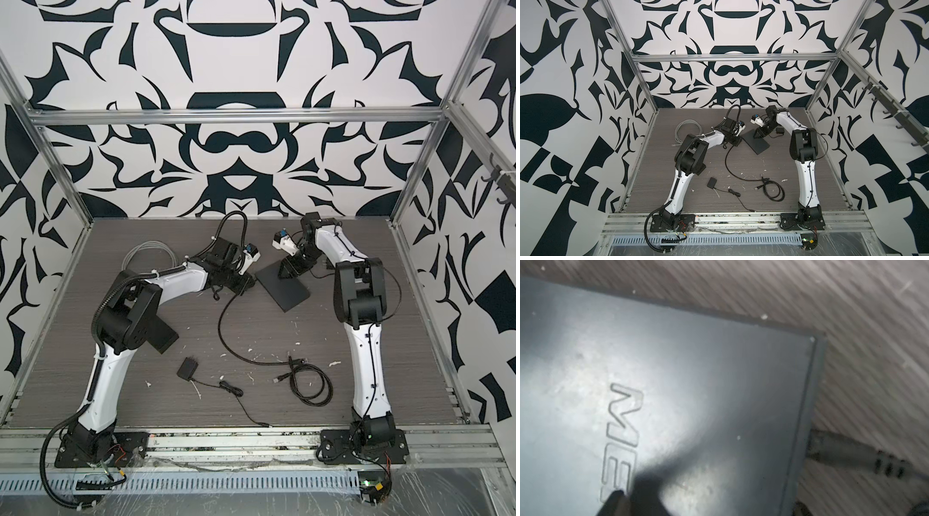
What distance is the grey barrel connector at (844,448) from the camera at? 3.7 in
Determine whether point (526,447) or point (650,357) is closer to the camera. Point (650,357)
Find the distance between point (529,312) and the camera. 3.7 in
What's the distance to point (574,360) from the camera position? 3.7 in
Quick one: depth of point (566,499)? 4.2 in
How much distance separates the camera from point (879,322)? 3.5 in
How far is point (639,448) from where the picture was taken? 3.7 in
